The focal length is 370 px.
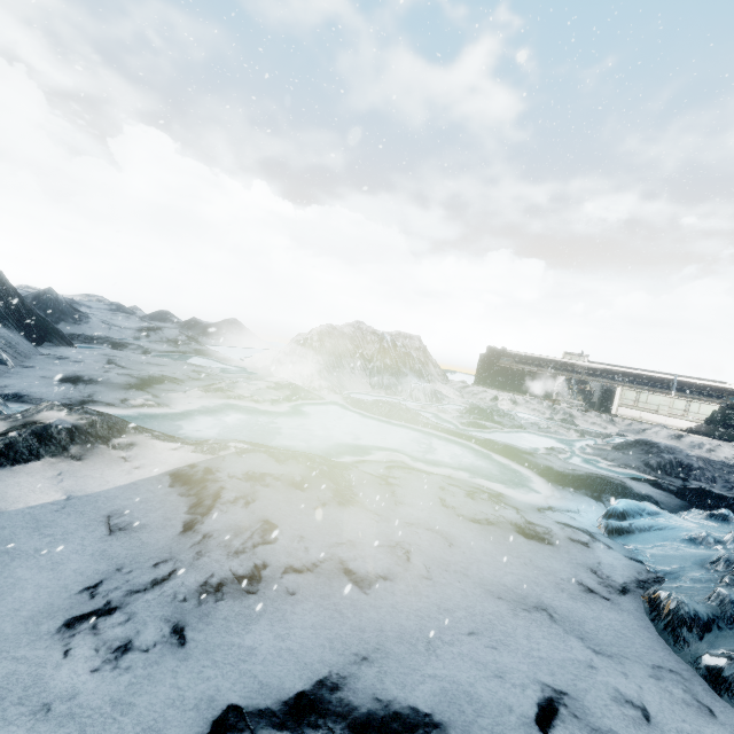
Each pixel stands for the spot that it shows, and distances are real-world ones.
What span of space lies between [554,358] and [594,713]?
4094 centimetres

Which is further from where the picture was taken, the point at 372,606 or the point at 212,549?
the point at 212,549

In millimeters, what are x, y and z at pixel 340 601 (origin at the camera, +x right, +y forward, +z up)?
(-481, 6551, -4186)

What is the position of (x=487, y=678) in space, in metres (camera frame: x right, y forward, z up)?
(1.79, 5.42, -4.60)

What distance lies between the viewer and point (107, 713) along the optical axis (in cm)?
413

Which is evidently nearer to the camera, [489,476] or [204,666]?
[204,666]

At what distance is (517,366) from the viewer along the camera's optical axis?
41.2 m

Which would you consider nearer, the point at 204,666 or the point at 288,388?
the point at 204,666

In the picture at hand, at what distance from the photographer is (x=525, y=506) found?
40.5 feet

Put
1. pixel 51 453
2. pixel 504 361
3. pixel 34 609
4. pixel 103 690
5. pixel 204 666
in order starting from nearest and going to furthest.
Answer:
1. pixel 103 690
2. pixel 204 666
3. pixel 34 609
4. pixel 51 453
5. pixel 504 361

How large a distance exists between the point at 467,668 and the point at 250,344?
53058 millimetres

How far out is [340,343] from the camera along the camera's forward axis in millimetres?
34219

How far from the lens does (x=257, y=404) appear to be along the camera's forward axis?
20688 millimetres

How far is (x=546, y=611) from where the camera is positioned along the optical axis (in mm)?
7199

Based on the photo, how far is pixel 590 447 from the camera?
77.7 ft

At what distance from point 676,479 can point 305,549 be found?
2034 cm

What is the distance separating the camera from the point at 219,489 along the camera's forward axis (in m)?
9.19

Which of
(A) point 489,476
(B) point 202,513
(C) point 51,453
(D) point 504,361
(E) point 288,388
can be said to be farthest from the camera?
(D) point 504,361

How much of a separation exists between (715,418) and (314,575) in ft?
127

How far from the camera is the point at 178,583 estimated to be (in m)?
6.13

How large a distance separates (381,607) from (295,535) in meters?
2.45

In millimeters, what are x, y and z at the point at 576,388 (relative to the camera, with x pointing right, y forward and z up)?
(24630, 43188, -2497)

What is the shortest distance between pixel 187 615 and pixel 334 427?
14.0 metres
